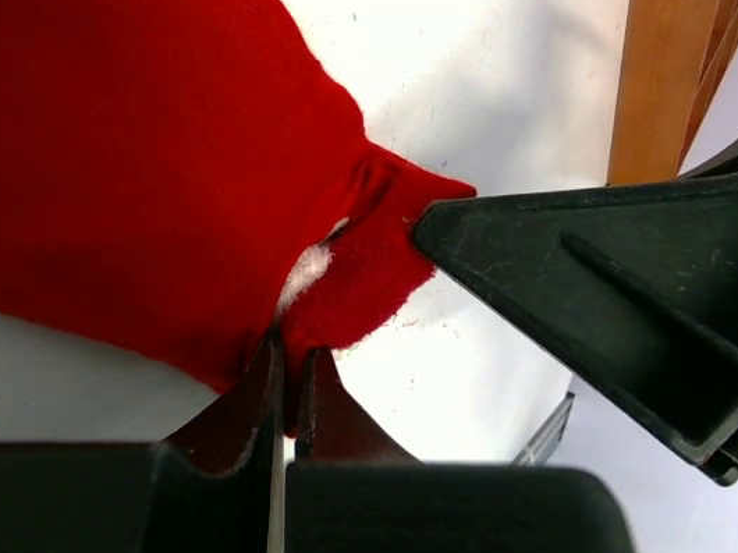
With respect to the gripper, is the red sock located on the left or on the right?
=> Compared with the jaws, the red sock is off to the left.
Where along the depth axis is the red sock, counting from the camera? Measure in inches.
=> The red sock lies at roughly 3.8 inches from the camera.
